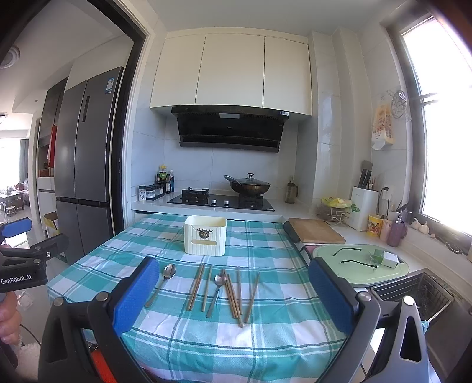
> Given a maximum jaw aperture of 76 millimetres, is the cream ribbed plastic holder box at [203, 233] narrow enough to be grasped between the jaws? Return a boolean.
false
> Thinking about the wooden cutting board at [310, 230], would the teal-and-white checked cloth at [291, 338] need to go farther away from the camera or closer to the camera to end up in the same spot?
farther
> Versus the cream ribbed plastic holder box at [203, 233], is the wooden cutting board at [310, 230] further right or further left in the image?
right
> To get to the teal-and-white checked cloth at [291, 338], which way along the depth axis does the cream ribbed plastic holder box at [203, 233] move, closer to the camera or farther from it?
closer
